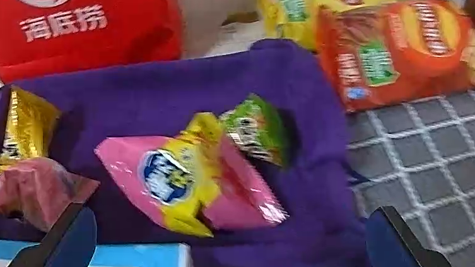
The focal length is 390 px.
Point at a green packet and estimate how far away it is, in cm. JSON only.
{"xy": [256, 130], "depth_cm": 29.8}
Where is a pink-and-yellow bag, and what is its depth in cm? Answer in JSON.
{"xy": [186, 187], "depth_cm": 25.0}
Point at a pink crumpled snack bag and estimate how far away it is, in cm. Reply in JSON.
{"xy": [34, 187], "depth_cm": 26.2}
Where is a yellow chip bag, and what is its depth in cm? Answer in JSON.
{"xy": [312, 4], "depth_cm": 41.0}
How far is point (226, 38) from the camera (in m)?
0.470
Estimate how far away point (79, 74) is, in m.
0.383
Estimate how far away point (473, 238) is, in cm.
24.2
